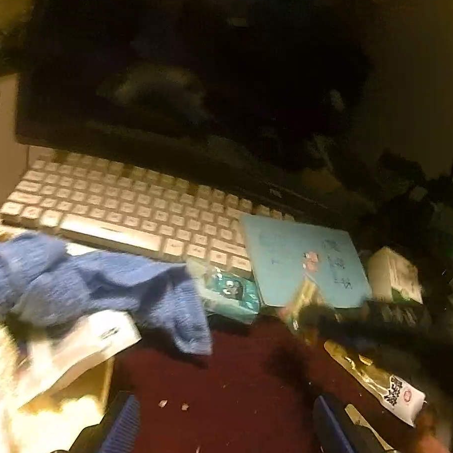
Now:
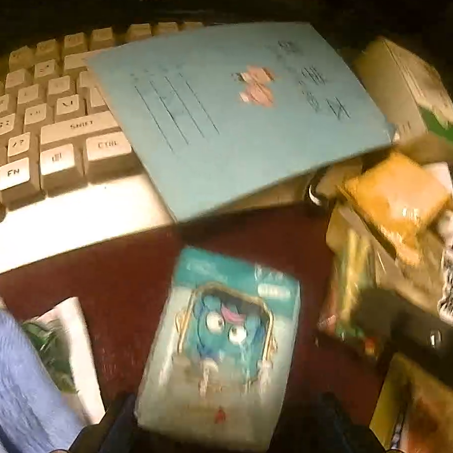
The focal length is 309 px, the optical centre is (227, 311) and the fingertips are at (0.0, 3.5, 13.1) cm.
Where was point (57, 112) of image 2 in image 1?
[221, 235]
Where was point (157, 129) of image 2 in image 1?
[265, 264]
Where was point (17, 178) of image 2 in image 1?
[198, 254]
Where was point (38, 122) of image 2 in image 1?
[211, 234]
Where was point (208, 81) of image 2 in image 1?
[290, 250]
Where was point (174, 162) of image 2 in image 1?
[270, 284]
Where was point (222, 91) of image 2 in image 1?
[295, 257]
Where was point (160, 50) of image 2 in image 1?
[272, 226]
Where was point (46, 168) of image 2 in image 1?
[213, 258]
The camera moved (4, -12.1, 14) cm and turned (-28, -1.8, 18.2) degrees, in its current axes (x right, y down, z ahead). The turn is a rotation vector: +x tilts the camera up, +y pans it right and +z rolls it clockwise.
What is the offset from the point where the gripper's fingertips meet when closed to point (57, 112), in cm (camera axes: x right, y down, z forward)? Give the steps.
Same point in image 1: (221, 235)
Lens distortion: too large to triangulate
Depth ≈ 11.4 cm
Right of the camera ≈ -8.6 cm
Down from the camera ≈ -10.1 cm
From the fingertips = (right, down, depth) - fingertips = (-8.6, -10.1, 11.4) - (0.0, 3.5, 13.1) = (-8.6, -13.6, -1.7) cm
If I closed now, would that point be between the fingertips? no
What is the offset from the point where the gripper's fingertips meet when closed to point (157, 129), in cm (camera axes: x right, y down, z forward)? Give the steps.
Same point in image 1: (265, 264)
Lens distortion: too large to triangulate
Depth ≈ 11.8 cm
Right of the camera ≈ -3.1 cm
Down from the camera ≈ -8.1 cm
From the fingertips = (right, down, depth) - fingertips = (-3.1, -8.1, 11.8) - (0.0, 3.5, 13.1) = (-3.1, -11.6, -1.3) cm
If I closed now, would that point be between the fingertips? no
